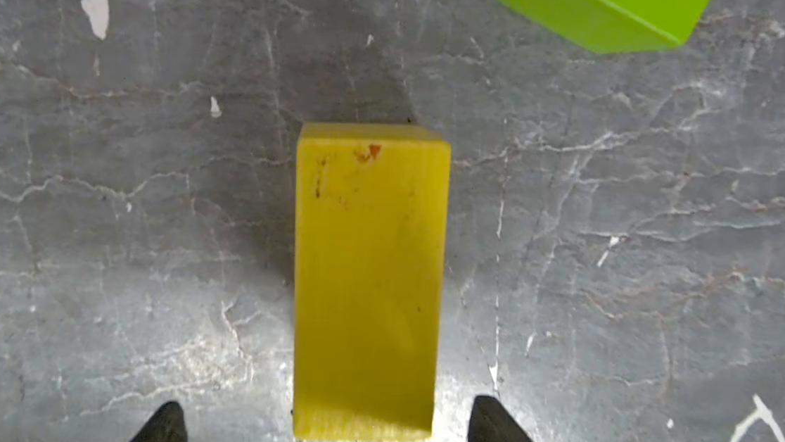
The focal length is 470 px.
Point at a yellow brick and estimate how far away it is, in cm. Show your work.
Pixel: (373, 173)
Edges: (295, 281), (441, 284)
Size in the image = √((441 - 295)² + (284 - 281)²) = 146 px
True size ≈ 2.9 cm
Distance = focal length · true size / size in the image = 470 · 2.9 / 146 = 9.3 cm
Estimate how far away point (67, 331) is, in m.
0.124
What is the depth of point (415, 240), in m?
0.092
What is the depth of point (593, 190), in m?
0.121
